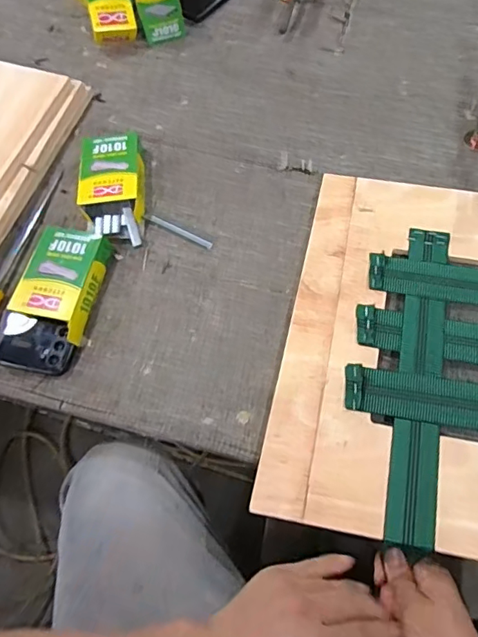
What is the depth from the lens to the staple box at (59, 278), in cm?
58.3
